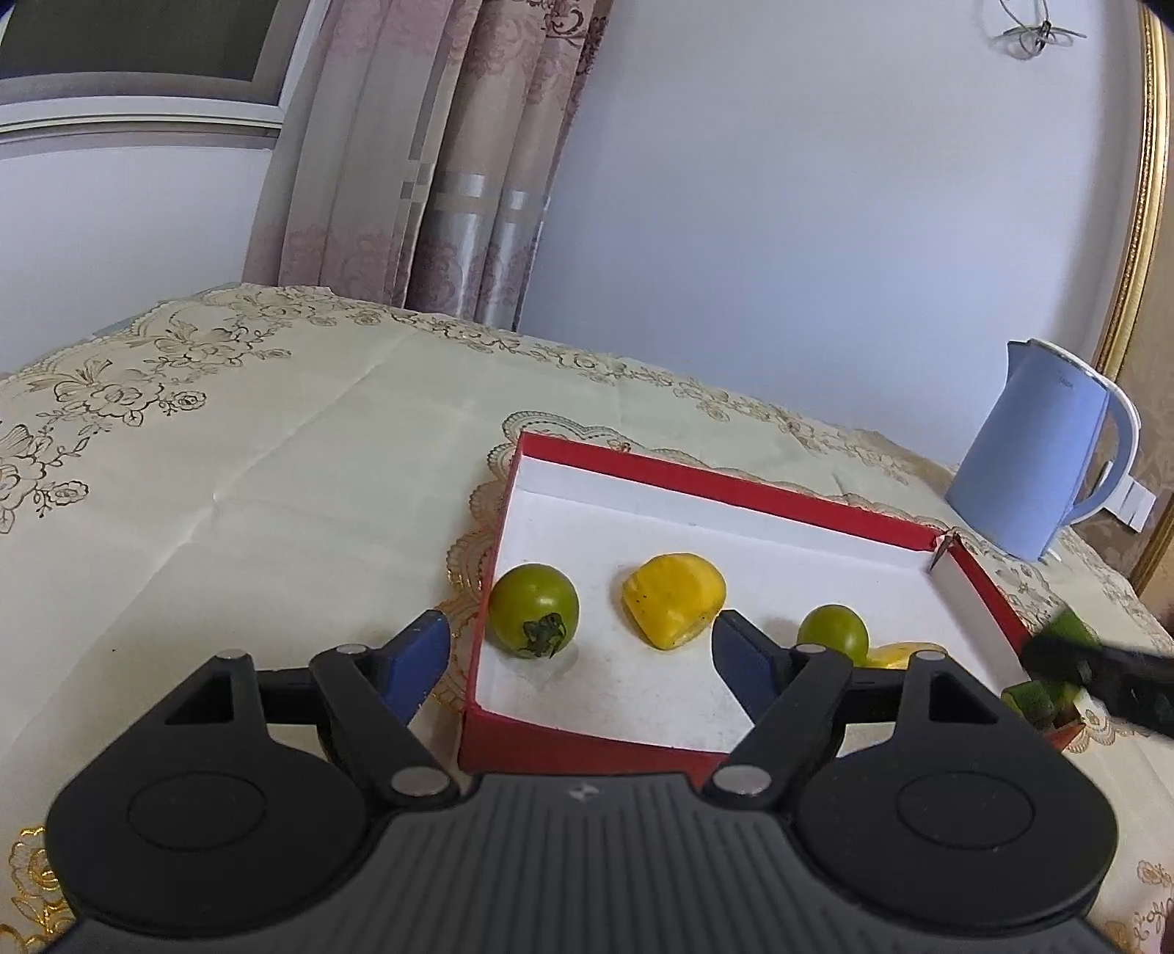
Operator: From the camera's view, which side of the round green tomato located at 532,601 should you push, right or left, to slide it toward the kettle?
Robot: left
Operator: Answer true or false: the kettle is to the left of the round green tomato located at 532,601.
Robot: false
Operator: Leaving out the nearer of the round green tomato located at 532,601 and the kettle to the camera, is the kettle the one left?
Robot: yes
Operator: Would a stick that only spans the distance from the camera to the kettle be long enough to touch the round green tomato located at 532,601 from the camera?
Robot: yes
